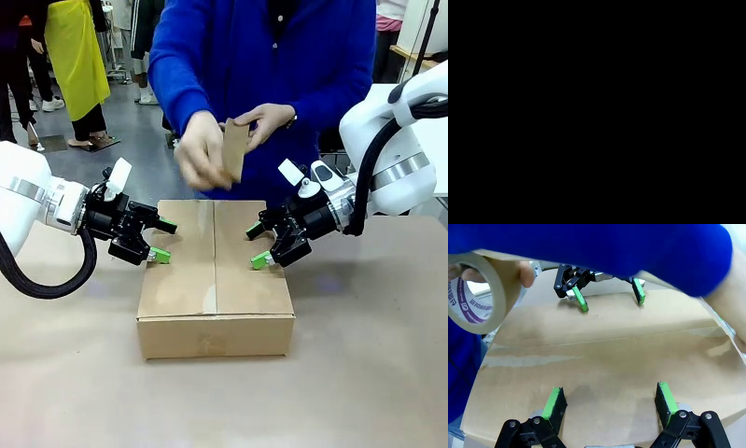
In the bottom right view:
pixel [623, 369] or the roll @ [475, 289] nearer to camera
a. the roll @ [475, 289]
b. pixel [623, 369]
b
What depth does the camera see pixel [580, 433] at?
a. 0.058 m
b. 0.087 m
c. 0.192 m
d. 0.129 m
d
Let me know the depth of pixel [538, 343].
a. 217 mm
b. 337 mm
a
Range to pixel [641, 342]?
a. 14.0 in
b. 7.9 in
b
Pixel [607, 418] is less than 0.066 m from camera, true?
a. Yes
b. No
b
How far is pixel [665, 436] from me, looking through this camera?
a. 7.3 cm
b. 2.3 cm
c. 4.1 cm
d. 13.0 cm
a
